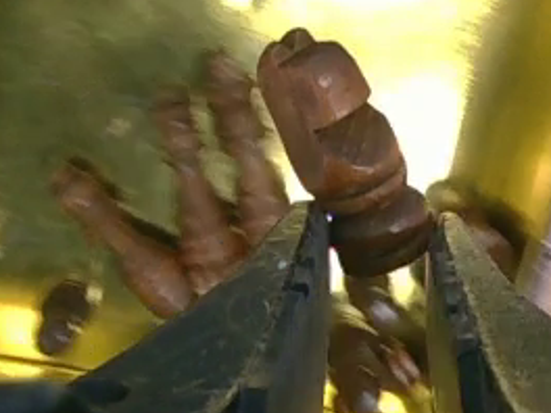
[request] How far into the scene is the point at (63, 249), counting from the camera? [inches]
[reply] 10.5
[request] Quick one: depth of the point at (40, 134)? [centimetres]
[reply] 25.7
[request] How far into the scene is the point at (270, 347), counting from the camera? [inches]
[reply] 3.5
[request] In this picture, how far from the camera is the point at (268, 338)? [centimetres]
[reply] 9.1
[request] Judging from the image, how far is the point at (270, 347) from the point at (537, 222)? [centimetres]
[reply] 16.3
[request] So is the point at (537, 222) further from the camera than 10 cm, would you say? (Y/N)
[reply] Y
